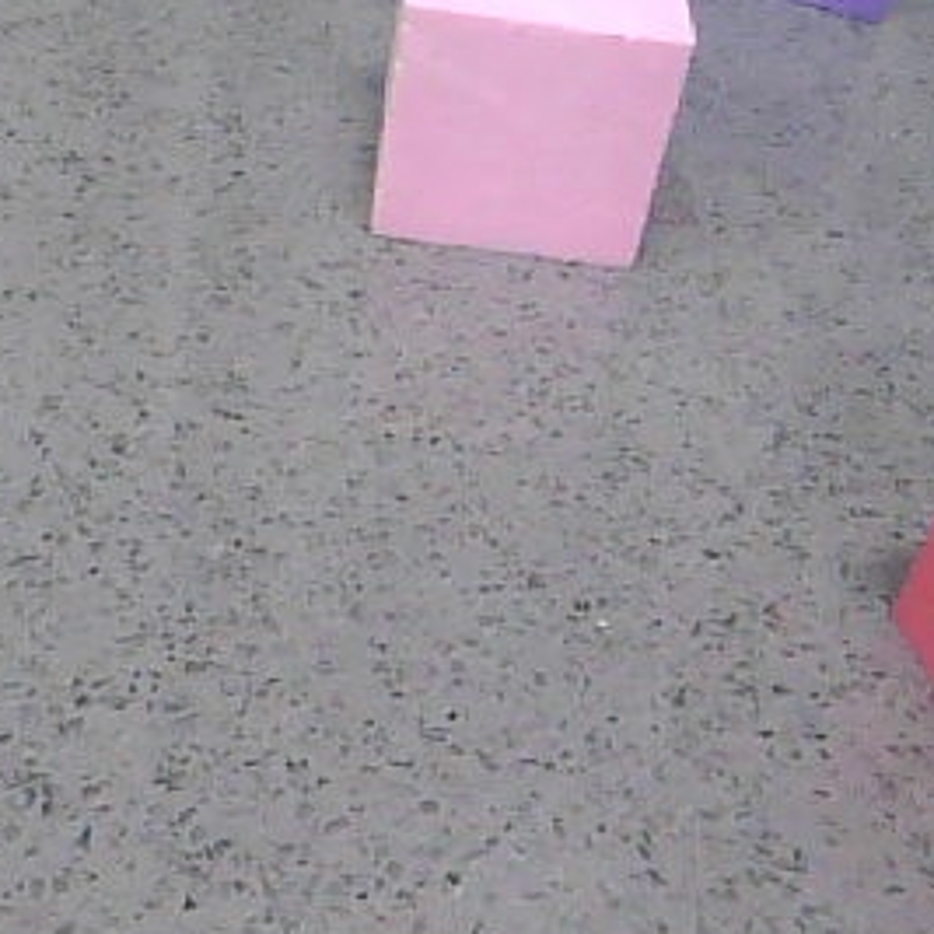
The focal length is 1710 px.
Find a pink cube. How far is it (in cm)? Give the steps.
Position in the image: (547, 36)
Endpoints: (393, 60), (678, 98)
Size in pixels = √((678 - 393)² + (98 - 60)²) = 288 px
True size ≈ 6.2 cm
Distance = focal length · true size / size in pixels = 1710 · 6.2 / 288 = 36.8 cm
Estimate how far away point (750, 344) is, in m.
0.383
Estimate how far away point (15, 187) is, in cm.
39.3
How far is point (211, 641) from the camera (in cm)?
29.9
